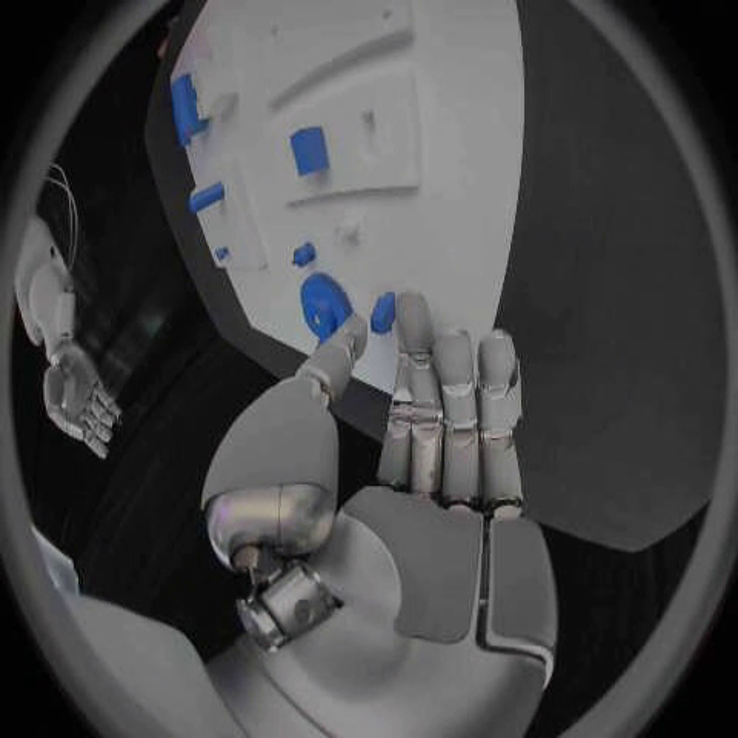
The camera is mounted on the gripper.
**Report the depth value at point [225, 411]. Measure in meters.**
0.750 m.

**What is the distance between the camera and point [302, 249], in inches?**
6.2 in.

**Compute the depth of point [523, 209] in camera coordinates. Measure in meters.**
0.080 m.

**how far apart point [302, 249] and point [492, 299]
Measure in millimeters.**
149 mm.

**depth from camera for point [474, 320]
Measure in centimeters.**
12.7 cm.

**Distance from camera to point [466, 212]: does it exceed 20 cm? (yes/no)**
No.

